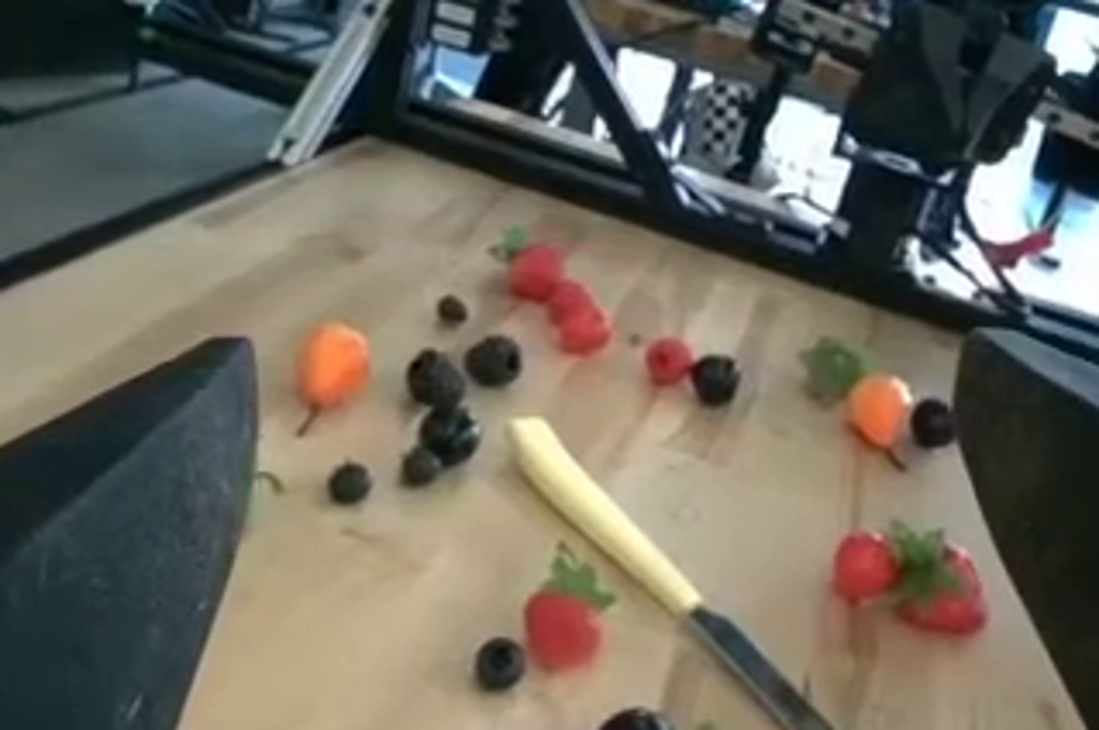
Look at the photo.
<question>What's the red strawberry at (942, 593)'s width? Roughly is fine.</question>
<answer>about 3 centimeters</answer>
